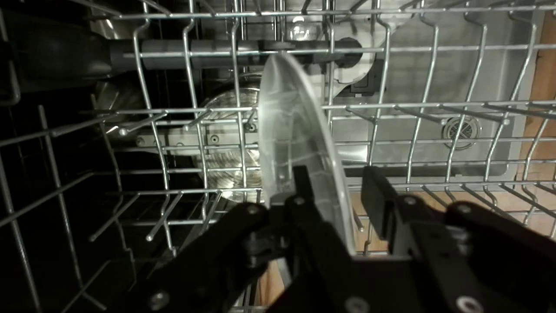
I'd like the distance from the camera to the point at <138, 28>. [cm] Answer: Approximately 27.1 cm.
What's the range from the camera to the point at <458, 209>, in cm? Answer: Looks like 12.3 cm.
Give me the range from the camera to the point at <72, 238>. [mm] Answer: The camera is 297 mm from the point at <72, 238>.
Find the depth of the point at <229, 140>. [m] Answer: It's roughly 0.342 m from the lens.
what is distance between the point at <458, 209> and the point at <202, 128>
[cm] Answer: Just about 26.7 cm.
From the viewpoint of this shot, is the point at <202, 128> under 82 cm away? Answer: yes
